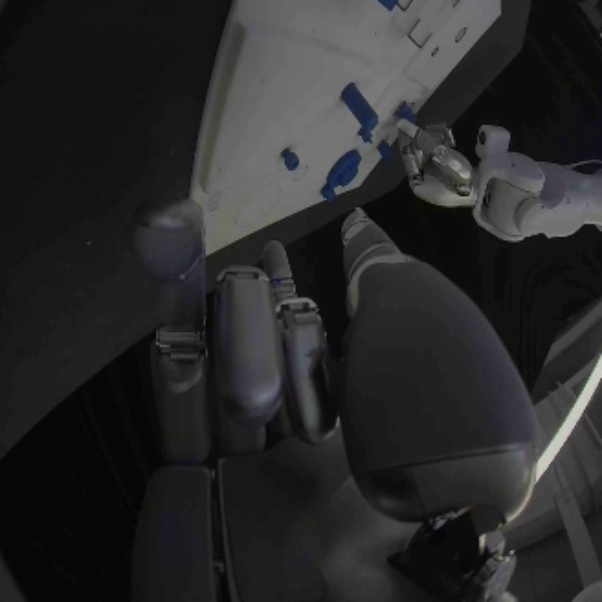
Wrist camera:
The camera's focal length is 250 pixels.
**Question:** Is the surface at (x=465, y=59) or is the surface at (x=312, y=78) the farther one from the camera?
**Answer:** surface at (x=465, y=59)

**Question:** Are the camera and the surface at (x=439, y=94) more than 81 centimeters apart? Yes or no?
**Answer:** no

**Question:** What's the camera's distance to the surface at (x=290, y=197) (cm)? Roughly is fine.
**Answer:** 32

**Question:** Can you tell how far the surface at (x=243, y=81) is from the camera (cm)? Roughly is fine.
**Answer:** 12

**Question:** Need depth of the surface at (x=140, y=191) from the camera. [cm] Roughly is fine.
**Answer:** 16

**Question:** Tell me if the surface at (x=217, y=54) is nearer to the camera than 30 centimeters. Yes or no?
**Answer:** yes

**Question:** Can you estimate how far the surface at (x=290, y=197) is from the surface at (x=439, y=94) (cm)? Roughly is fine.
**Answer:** 33

